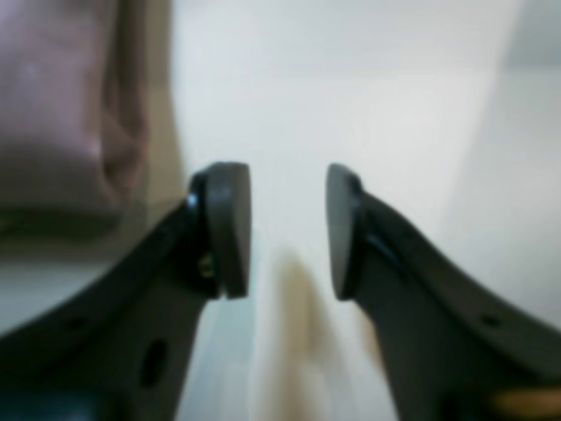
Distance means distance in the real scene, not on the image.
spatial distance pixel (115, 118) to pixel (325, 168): 102 millimeters
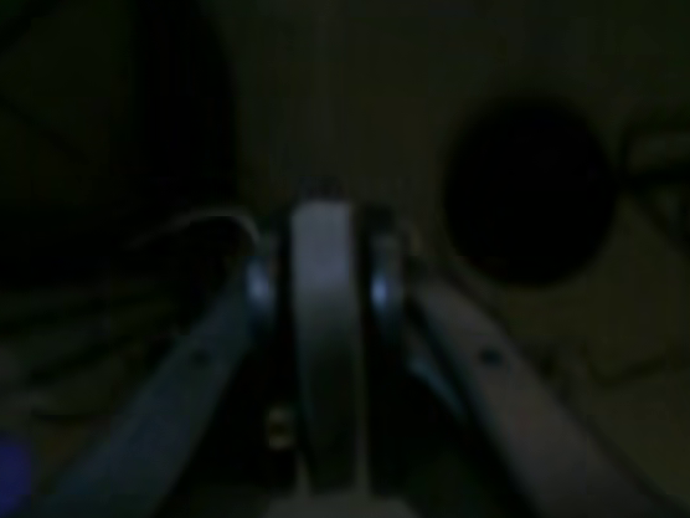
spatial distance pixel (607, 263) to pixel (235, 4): 554 millimeters
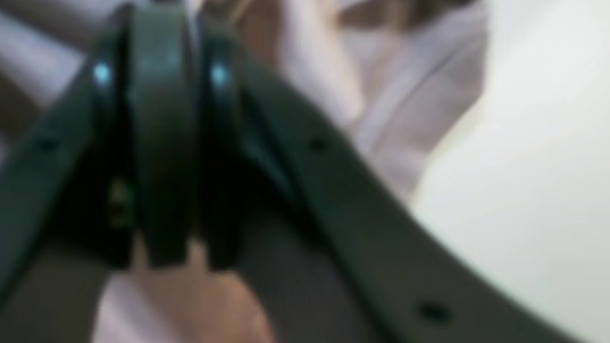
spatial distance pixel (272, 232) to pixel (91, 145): 28 millimeters
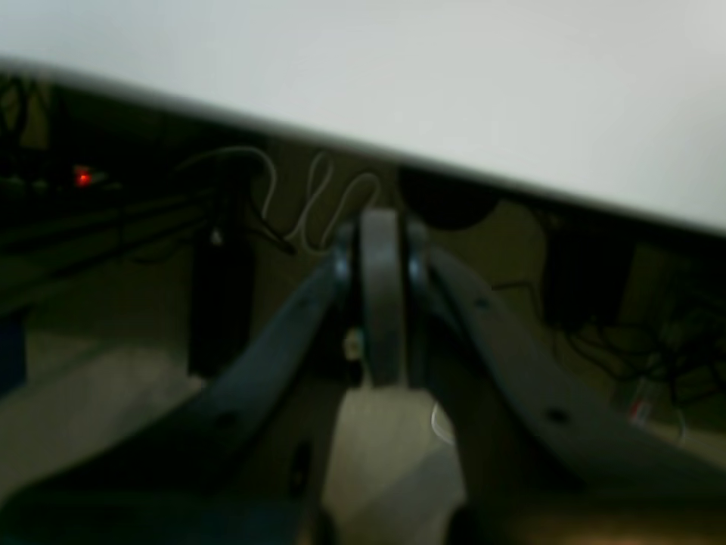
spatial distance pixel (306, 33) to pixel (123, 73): 45 millimeters
